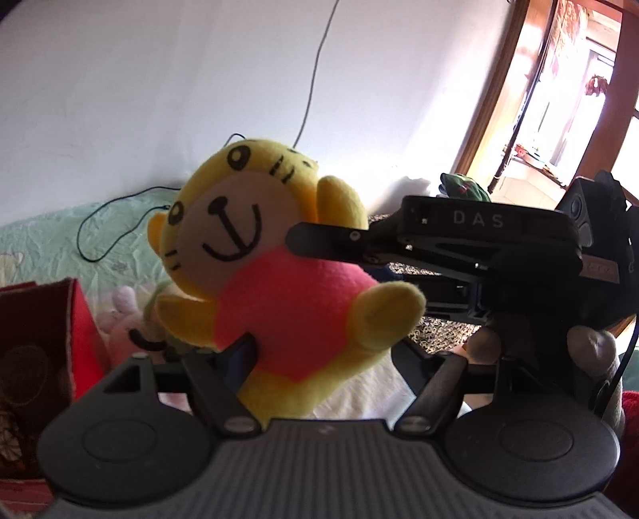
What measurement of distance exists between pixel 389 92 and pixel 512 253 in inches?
33.91

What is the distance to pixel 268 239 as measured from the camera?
0.494 ft

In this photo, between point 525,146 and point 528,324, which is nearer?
point 528,324

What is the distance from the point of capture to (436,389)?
0.075m

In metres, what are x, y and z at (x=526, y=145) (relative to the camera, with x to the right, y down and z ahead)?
(1.257, -0.759, 1.473)

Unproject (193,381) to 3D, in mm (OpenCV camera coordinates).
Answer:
(-40, 34, 76)

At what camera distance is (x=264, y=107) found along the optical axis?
617 mm

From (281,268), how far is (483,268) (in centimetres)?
9.6

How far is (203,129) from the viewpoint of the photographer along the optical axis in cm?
56.9

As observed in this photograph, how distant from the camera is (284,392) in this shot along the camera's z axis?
0.424ft

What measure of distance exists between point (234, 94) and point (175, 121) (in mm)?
142

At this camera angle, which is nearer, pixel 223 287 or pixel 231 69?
pixel 223 287

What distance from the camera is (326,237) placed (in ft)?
0.466

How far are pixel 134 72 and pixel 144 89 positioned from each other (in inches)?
1.80

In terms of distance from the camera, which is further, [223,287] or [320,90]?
[320,90]

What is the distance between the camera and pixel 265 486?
4.1cm

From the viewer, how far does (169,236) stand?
152 mm

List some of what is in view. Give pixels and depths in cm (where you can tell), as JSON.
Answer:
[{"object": "tiger toy", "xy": [280, 280], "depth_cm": 14.2}, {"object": "red box", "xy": [60, 340]}]
